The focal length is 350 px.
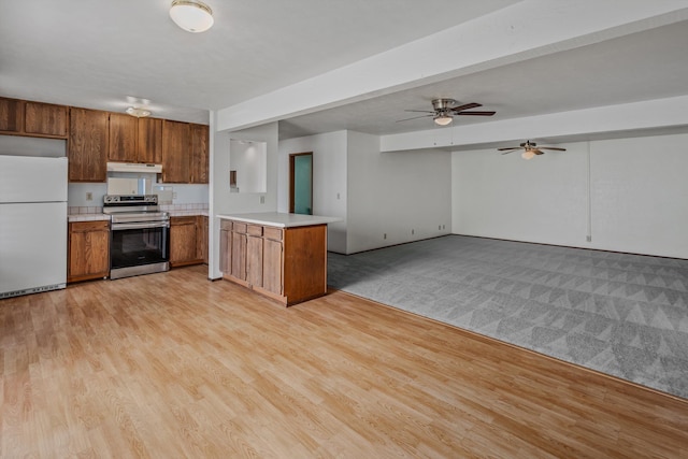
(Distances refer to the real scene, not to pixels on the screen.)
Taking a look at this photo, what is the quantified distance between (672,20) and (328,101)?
7.81ft

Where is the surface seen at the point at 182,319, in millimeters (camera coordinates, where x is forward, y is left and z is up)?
(3502, 1605, -896)

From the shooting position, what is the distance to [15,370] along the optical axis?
8.14 feet

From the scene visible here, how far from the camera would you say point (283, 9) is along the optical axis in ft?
7.07

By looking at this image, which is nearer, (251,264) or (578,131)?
(251,264)

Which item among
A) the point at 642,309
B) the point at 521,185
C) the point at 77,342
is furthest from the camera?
the point at 521,185

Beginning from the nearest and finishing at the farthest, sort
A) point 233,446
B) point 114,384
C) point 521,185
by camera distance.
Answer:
point 233,446 → point 114,384 → point 521,185

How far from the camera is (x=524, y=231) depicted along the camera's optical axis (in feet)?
27.8

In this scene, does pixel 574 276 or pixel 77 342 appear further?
pixel 574 276

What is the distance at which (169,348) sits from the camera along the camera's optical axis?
9.42 ft

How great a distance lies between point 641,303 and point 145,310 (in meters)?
5.47

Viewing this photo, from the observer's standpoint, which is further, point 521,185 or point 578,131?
point 521,185

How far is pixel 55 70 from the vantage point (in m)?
3.26

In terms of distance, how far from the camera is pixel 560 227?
787 cm

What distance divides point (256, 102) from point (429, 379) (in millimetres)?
3515

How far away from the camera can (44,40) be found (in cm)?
261

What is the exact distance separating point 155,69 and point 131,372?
102 inches

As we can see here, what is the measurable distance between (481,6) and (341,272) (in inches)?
157

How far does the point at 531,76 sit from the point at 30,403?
15.8ft

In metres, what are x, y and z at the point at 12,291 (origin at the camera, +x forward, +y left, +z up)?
(4.10, 3.85, -0.72)

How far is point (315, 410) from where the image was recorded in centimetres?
209

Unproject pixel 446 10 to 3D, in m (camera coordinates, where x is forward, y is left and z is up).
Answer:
(2.15, -0.63, 1.34)

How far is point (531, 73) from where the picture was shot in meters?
3.50
